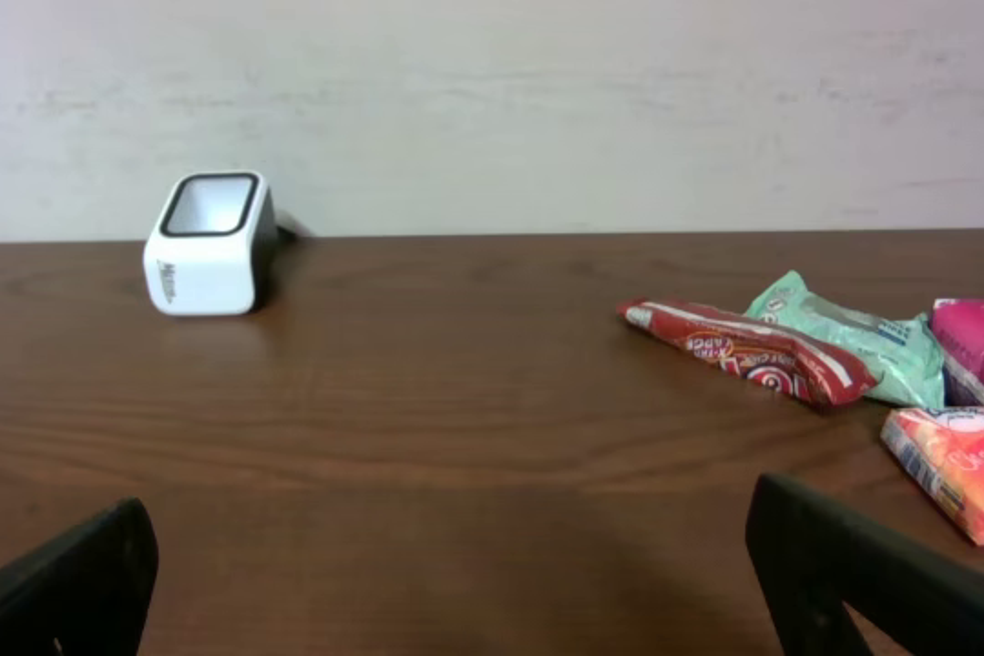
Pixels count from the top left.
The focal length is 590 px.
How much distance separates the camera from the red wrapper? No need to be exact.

15 inches

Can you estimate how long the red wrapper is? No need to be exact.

6 inches

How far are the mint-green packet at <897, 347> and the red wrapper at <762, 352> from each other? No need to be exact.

3 inches

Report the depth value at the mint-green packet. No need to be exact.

14 inches

